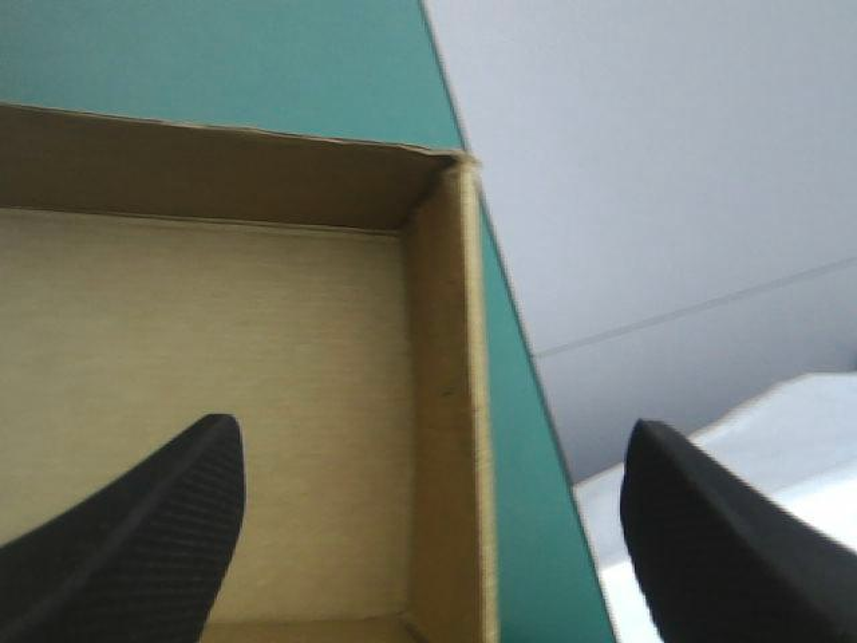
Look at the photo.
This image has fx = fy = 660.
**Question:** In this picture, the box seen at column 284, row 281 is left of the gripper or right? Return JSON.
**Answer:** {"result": "left"}

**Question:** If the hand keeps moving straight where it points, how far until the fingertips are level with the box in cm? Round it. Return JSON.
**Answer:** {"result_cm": 19}

